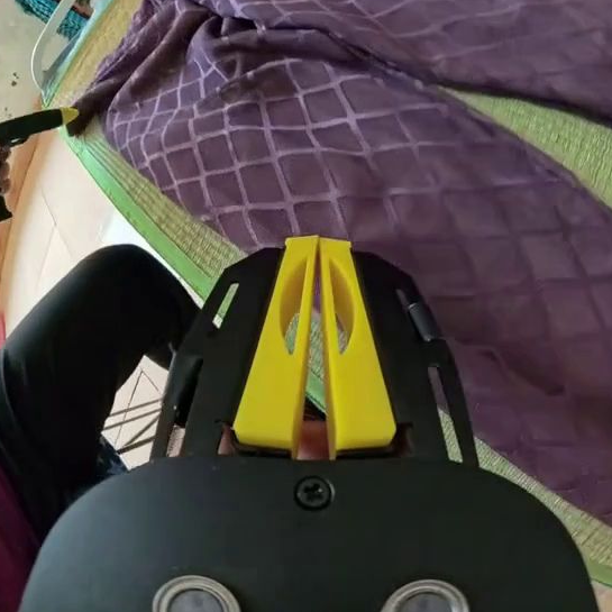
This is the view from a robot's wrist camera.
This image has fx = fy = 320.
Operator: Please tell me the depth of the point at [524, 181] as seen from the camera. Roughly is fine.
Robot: Its depth is about 6 inches.
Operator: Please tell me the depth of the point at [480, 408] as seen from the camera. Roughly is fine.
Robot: Its depth is about 8 inches.
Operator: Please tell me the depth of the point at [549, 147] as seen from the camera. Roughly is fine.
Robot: Its depth is about 6 inches.
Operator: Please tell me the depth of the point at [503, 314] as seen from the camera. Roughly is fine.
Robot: Its depth is about 7 inches.
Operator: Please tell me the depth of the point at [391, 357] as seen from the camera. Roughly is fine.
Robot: Its depth is about 3 inches.
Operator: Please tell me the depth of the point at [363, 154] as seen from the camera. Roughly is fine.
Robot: Its depth is about 8 inches.
